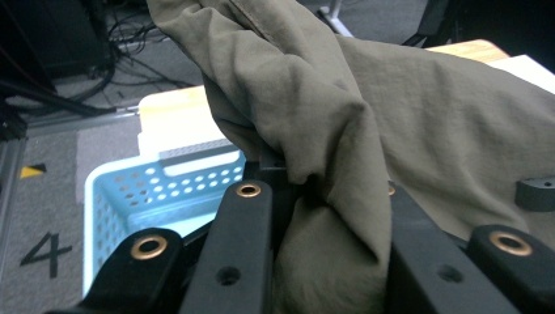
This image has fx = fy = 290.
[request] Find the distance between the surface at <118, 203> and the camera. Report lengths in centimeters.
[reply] 29.4 cm
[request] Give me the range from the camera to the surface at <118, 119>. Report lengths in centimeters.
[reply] 125.5 cm
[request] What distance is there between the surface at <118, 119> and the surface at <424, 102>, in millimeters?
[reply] 1358 mm
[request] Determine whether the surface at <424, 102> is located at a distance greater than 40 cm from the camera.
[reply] no
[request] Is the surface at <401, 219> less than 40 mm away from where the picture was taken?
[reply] no
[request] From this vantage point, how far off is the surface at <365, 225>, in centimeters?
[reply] 6.4 cm
